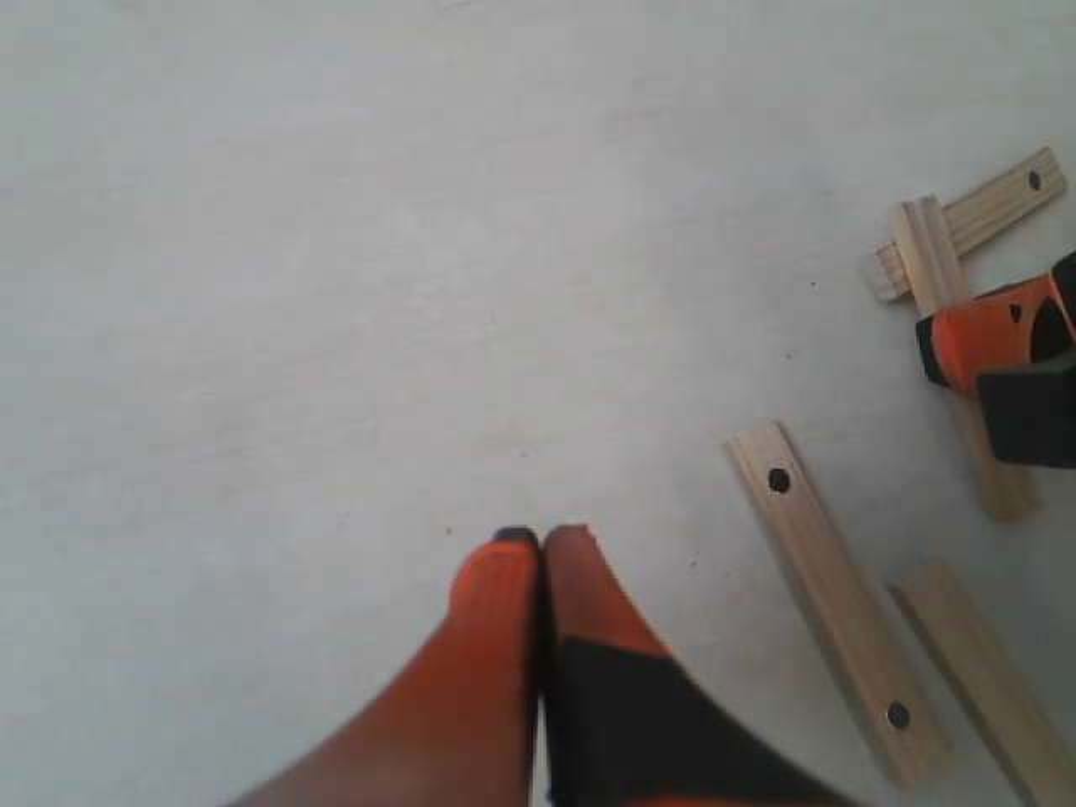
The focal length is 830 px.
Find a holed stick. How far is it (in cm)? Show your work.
Position in the image: (836, 599)
Opposite edges: (805, 620), (871, 586)
Apparent span = √((871 − 805)² + (620 − 586)²) = 74 px
Real span ≈ 2.4 cm
Distance = focal length × real span ÷ apparent span = 830 × 2.4 ÷ 74 = 26.9 cm
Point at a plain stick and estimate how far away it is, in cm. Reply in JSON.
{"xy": [992, 681], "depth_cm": 26.0}
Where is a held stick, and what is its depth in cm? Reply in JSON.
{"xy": [928, 253], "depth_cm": 30.6}
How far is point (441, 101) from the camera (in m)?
0.288
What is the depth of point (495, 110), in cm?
29.1
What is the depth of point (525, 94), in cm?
29.6
